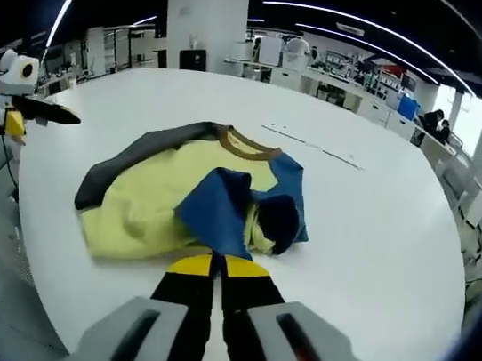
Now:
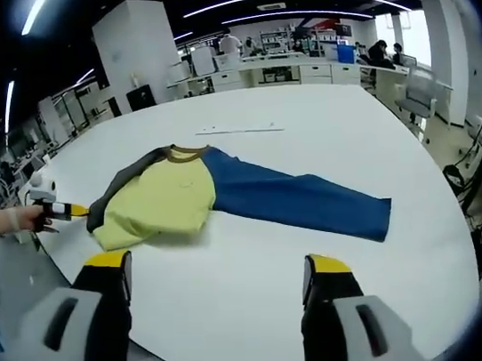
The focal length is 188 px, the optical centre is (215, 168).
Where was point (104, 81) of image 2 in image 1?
[162, 31]
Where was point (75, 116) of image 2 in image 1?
[119, 55]
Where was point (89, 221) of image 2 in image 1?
[80, 192]
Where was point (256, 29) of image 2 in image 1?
[326, 44]
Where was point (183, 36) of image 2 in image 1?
[254, 21]
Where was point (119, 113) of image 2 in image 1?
[165, 66]
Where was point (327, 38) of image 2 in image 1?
[388, 83]
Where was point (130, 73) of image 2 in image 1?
[191, 33]
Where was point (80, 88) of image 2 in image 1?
[135, 30]
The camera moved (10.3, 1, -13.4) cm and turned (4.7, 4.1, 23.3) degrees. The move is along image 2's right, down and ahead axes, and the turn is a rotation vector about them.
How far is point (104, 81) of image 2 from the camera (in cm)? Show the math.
In image 1: (162, 31)
Lens distortion: too large to triangulate
Depth ≈ 277.0 cm
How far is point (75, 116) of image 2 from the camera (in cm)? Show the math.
In image 1: (119, 55)
Lens distortion: too large to triangulate
Depth ≈ 457.5 cm
